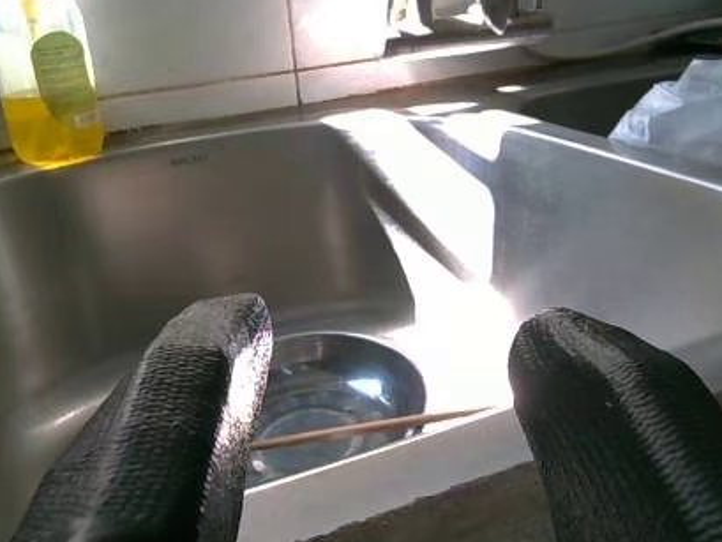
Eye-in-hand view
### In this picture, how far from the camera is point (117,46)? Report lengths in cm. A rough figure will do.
About 60 cm.

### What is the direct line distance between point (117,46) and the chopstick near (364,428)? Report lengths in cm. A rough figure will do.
About 38 cm.

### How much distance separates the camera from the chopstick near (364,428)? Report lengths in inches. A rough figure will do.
About 19 in.

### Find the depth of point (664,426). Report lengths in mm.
About 68 mm.

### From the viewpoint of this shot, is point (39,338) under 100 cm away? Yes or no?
Yes.

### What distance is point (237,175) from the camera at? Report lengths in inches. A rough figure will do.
About 24 in.

